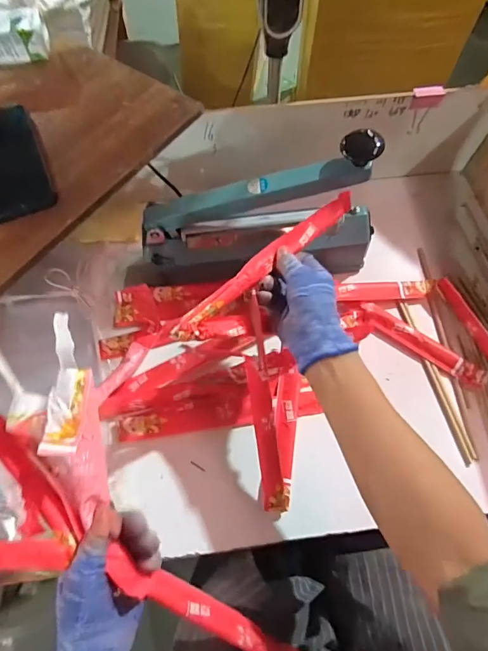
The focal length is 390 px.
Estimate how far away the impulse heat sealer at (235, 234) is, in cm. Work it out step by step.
Edge pixels: (141, 225), (369, 212)
True size ≈ 28.2 cm
Size in the image = √((369 − 141)² + (225 − 212)²) = 228 px
Depth = focal length × true size ÷ size in the image = 390 × 28.2 ÷ 228 = 48.2 cm
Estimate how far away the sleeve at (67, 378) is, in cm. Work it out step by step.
Edge pixels: (66, 313), (48, 456)
True size ≈ 11.9 cm
Size in the image = √((66 − 48)² + (456 − 313)²) = 144 px
Depth = focal length × true size ÷ size in the image = 390 × 11.9 ÷ 144 = 32.2 cm
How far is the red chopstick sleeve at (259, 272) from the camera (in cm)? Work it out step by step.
Edge pixels: (172, 334), (350, 196)
True size ≈ 23.2 cm
Size in the image = √((350 − 172)² + (334 − 196)²) = 225 px
Depth = focal length × true size ÷ size in the image = 390 × 23.2 ÷ 225 = 40.2 cm
